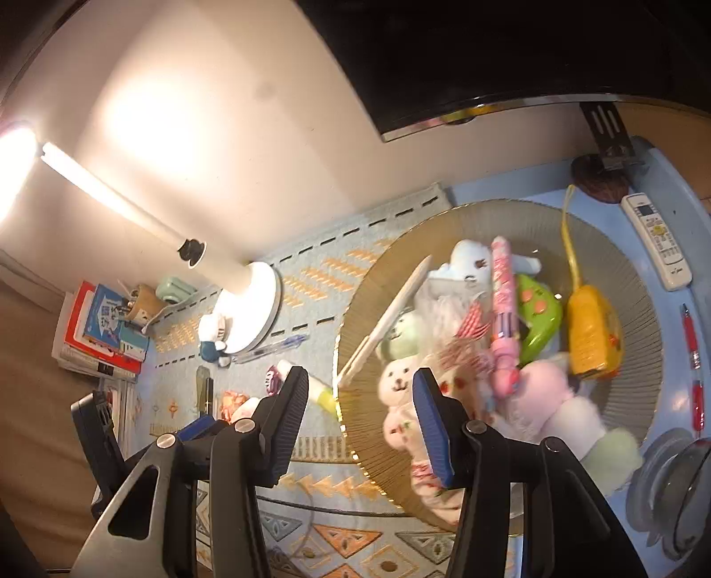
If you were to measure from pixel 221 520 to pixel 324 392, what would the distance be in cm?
25.0

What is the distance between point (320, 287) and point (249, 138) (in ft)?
0.713

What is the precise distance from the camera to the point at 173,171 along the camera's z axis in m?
0.276

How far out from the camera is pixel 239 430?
0.072 metres

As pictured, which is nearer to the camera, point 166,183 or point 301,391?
point 301,391

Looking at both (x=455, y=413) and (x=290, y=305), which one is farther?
(x=290, y=305)

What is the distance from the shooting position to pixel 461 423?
0.080 m

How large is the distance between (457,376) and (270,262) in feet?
1.244

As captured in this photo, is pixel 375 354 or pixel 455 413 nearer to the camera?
pixel 455 413

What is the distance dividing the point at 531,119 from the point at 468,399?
0.326m

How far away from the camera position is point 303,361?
331 millimetres

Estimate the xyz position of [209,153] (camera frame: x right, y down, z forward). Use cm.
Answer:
(-19.2, -18.9, 26.7)

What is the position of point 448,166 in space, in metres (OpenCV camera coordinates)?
(0.112, -0.177, 0.311)

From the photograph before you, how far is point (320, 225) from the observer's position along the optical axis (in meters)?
0.404

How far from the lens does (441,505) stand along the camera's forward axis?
5.24 inches

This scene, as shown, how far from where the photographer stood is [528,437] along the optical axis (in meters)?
0.129

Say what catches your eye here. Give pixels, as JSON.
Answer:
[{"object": "desk", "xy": [667, 178]}, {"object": "bowl", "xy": [640, 285]}]

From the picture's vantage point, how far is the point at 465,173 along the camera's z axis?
0.318 metres
